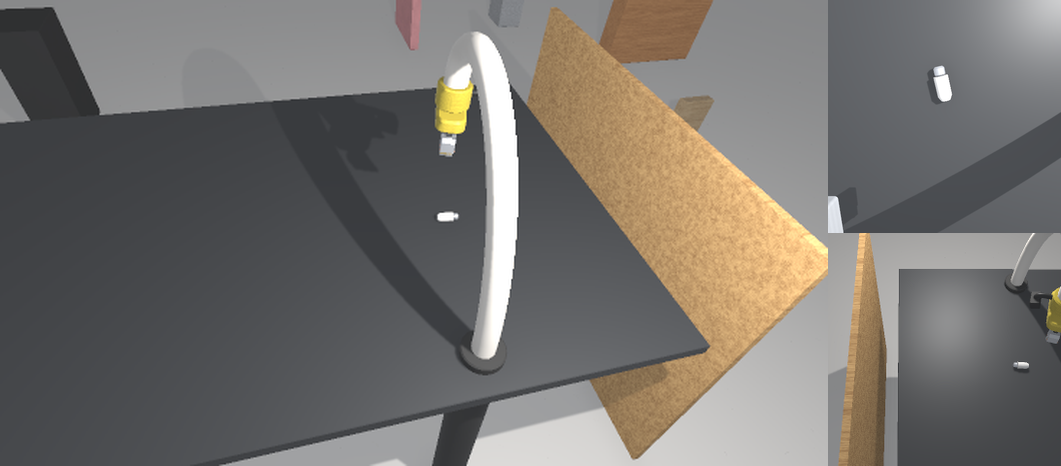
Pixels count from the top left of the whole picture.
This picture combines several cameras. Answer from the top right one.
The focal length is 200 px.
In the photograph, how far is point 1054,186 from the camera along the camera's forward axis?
14.12 inches

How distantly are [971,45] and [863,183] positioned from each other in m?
0.30

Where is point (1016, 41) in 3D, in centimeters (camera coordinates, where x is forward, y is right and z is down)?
(29.1, 10.4, -10.9)

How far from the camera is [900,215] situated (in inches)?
15.27

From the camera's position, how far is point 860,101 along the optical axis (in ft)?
1.07

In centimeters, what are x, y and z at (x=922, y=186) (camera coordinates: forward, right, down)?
(36.7, -3.9, 12.6)

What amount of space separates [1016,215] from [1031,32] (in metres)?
0.32

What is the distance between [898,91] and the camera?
31.9 cm

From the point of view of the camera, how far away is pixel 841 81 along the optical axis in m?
0.32

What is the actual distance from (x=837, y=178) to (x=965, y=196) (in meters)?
0.23

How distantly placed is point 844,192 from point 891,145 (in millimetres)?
132

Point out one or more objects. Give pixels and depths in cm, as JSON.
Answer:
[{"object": "plug", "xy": [942, 84], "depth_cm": 29.1}]

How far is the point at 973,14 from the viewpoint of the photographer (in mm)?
283

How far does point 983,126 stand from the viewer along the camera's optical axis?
33.0 cm

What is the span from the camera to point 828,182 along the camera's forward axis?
0.37 meters
